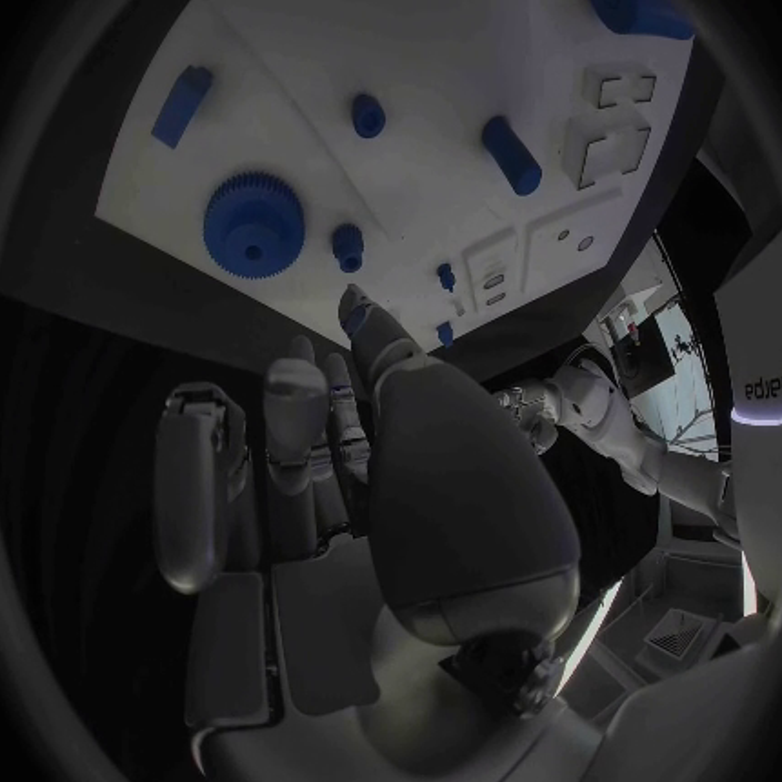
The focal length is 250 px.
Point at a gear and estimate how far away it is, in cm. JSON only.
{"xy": [251, 226], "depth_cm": 10.4}
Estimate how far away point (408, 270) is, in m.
0.207
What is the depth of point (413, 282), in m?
0.225
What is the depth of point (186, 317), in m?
0.158
